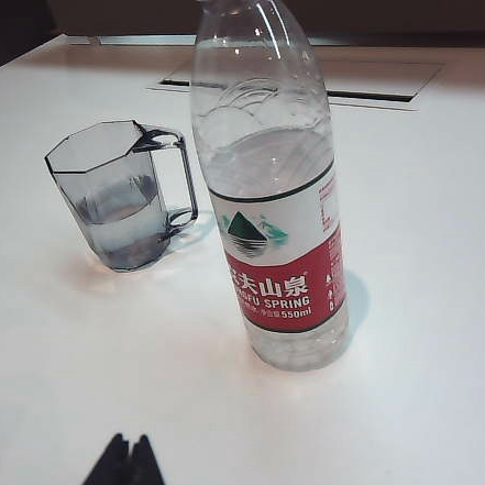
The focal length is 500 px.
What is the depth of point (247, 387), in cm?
30.7
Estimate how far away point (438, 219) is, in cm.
37.4
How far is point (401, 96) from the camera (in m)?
0.529
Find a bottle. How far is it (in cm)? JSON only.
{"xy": [260, 112], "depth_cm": 20.5}
